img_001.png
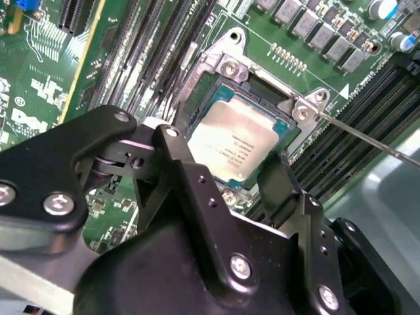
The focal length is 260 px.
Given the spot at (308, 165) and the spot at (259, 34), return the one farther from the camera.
The spot at (308, 165)
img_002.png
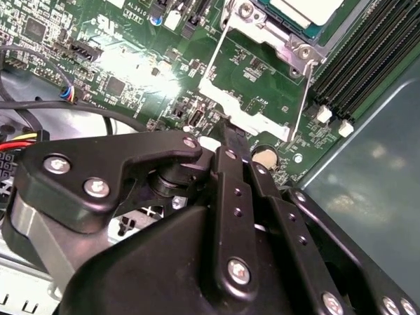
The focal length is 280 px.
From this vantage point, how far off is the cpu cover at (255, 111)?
8.0 inches
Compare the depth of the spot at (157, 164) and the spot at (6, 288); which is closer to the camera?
The spot at (157, 164)
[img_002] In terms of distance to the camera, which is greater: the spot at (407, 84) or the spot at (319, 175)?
The spot at (319, 175)
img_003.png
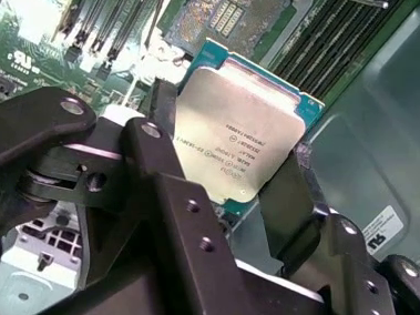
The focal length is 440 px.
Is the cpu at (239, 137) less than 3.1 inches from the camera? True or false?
False
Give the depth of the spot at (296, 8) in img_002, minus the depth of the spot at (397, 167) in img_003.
-2.2 inches
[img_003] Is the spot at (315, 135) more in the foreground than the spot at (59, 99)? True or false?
False
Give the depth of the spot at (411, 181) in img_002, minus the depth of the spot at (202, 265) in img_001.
6.1 inches
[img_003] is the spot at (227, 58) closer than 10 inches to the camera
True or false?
True
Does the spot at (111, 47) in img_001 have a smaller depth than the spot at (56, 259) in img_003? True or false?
True
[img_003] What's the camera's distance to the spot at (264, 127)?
5.7 inches
